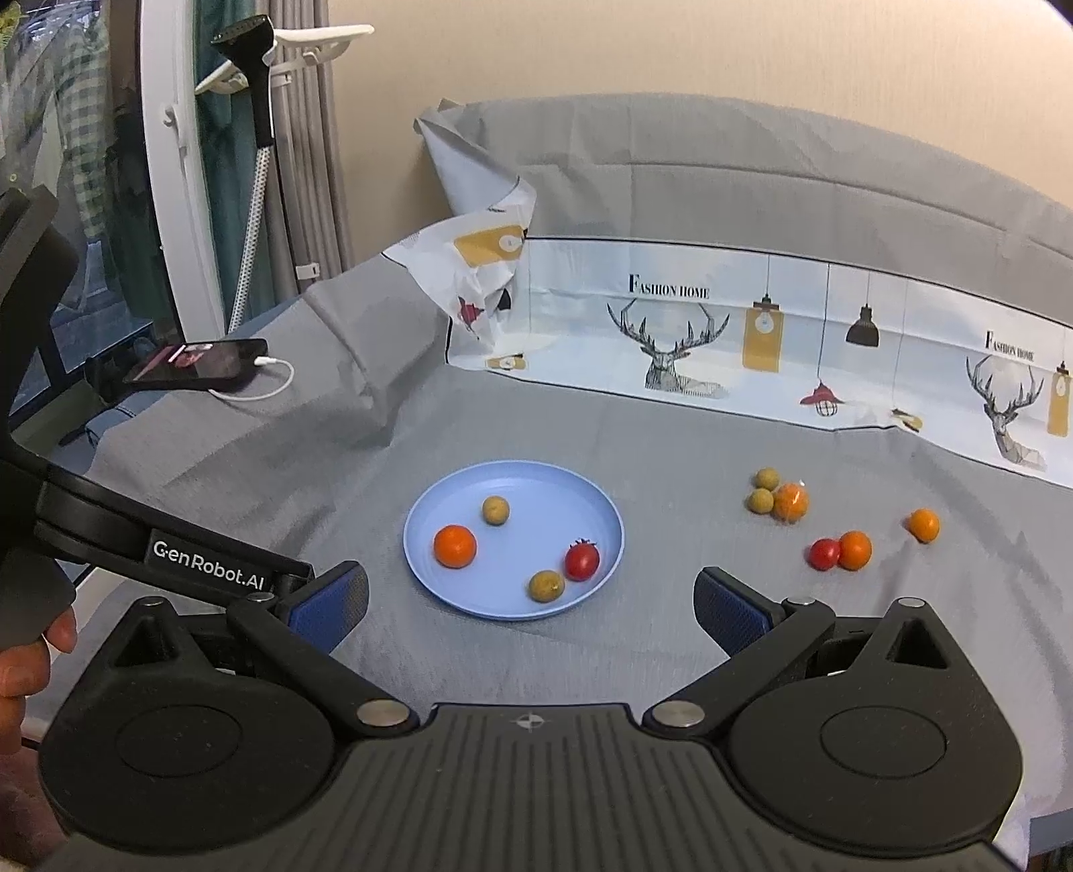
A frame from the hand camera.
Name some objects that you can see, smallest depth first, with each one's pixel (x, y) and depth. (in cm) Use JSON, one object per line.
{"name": "black smartphone", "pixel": [227, 365], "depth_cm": 40.0}
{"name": "orange fruit", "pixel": [856, 548], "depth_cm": 40.2}
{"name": "red tomato", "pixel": [824, 554], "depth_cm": 41.0}
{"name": "red tomato", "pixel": [581, 561], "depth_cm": 41.0}
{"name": "orange fruit", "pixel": [925, 524], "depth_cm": 42.0}
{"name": "orange fruit", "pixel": [455, 547], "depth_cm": 42.2}
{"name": "orange fruit", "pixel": [791, 500], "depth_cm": 46.1}
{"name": "blue plate", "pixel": [552, 507], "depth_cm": 48.8}
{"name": "gray curtain", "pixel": [307, 222], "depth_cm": 91.6}

